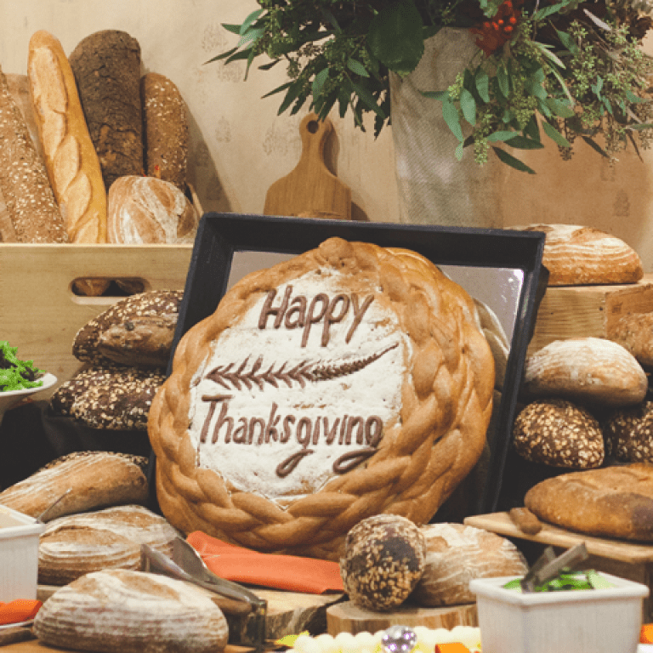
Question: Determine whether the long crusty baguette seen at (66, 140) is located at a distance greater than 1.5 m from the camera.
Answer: Yes.

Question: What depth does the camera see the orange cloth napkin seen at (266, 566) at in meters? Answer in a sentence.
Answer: Looking through the camera, the orange cloth napkin seen at (266, 566) is about 1.28 m away.

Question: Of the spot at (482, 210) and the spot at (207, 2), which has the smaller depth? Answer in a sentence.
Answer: Between the spot at (482, 210) and the spot at (207, 2), the one more in the foreground is the spot at (482, 210).

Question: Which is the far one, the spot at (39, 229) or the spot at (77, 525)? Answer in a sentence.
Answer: Measured from the camera, the farther of the spot at (39, 229) and the spot at (77, 525) is the spot at (39, 229).

